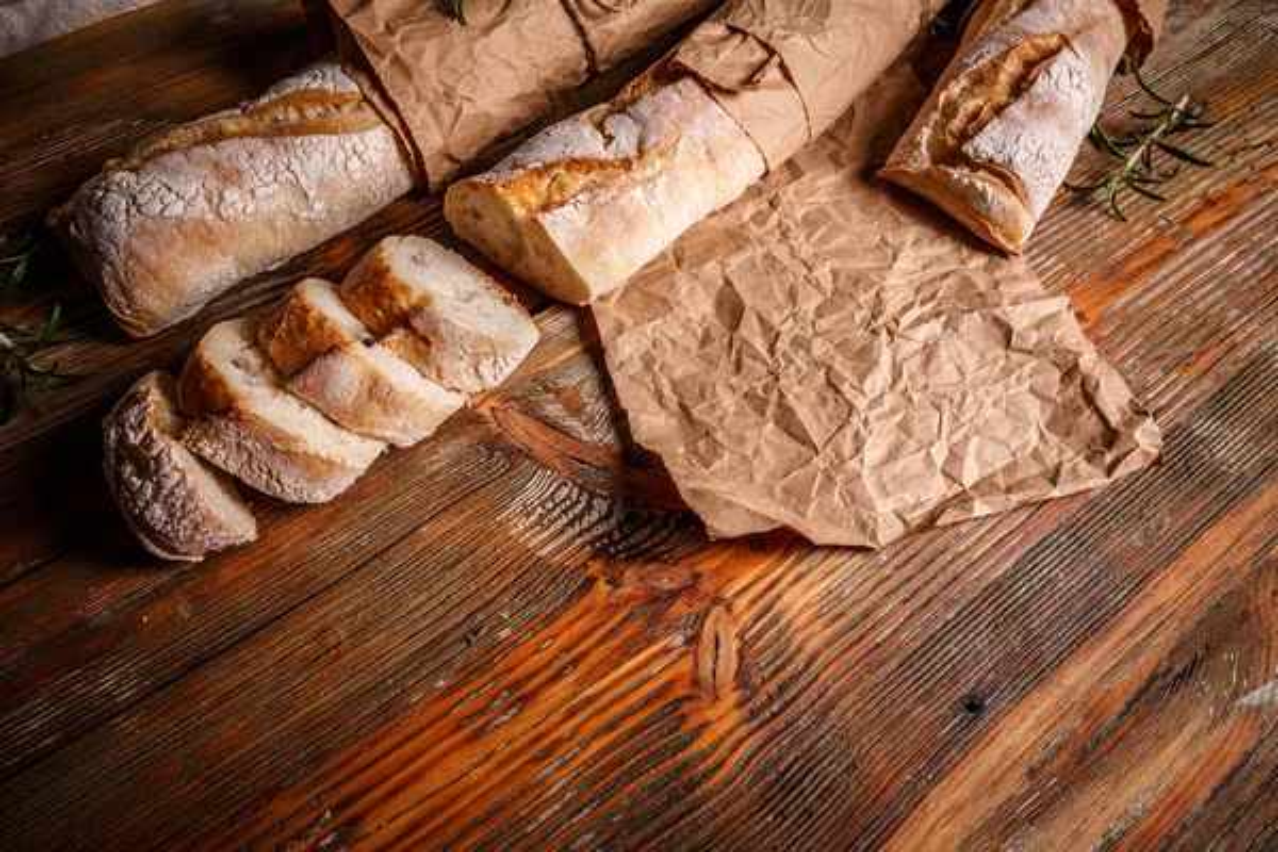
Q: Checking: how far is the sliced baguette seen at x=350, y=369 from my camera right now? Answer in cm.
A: 47.1 cm
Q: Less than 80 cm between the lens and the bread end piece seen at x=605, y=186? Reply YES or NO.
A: YES
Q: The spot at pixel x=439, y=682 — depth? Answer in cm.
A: 46.3 cm
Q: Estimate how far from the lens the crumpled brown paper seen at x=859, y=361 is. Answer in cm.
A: 51.8 cm
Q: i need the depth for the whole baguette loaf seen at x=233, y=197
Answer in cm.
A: 51.5 cm
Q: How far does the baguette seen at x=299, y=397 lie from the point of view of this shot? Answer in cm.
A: 47.3 cm
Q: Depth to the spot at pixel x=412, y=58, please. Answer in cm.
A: 55.0 cm
